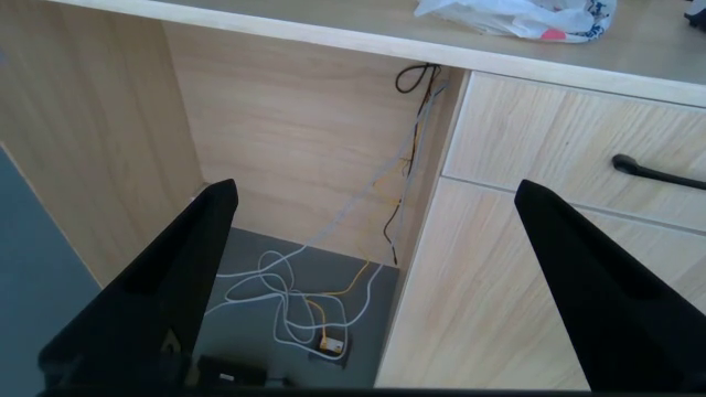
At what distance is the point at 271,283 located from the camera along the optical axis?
1226 mm

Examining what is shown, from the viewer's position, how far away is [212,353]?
1072 millimetres

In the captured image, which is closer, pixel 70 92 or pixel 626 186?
pixel 626 186

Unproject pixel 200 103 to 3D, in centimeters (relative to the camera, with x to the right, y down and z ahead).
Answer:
(-43.7, -28.7, 107.5)

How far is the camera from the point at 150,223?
1.073 meters

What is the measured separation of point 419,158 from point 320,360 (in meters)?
0.648

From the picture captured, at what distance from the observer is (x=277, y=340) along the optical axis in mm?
1102

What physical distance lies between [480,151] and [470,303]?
0.897 feet

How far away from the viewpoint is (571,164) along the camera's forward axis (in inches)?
14.30

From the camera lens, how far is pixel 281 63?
0.925m

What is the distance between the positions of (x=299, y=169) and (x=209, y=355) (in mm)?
613

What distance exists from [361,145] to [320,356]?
629mm

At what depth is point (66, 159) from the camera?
2.574 feet

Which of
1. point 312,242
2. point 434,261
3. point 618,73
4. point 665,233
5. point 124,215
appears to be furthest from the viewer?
point 312,242

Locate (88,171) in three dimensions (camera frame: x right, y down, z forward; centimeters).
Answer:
(-59.9, -6.7, 84.1)

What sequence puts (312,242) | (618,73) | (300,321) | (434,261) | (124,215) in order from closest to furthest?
(618,73), (434,261), (124,215), (300,321), (312,242)

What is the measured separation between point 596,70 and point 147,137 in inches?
39.85

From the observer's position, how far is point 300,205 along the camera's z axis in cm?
123.0

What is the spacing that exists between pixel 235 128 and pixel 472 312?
2.782ft

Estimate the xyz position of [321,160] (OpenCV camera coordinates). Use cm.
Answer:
(-8.1, -12.0, 108.4)

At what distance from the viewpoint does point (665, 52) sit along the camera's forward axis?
33.1cm

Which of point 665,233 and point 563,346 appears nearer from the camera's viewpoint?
point 665,233

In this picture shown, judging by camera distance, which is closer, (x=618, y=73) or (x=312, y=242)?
(x=618, y=73)
